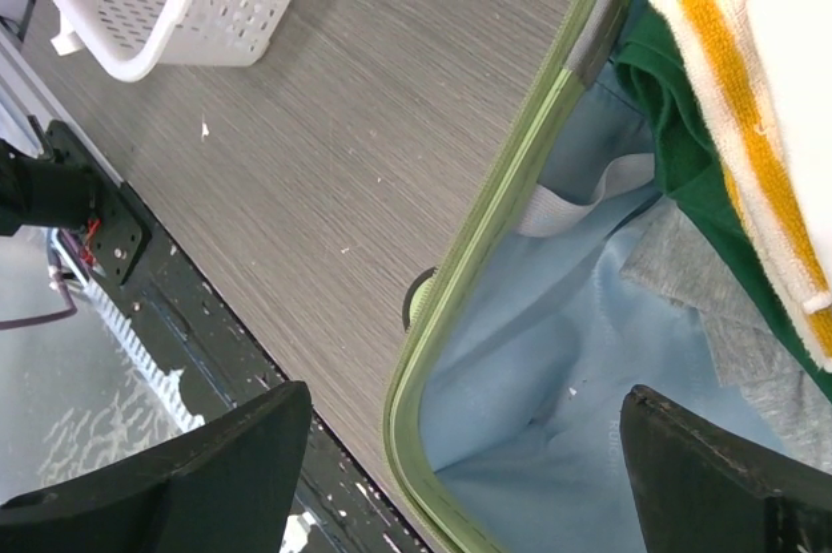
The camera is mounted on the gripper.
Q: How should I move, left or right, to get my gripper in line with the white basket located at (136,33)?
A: left
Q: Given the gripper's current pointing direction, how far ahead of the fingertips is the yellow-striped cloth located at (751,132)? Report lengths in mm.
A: 84 millimeters
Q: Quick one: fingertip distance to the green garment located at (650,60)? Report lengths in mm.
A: 144 millimeters
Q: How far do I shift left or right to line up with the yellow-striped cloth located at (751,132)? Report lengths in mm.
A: 93 millimeters to the right
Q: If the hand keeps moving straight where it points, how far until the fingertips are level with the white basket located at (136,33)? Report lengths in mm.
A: 329 millimeters
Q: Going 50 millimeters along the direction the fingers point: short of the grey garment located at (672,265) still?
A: yes
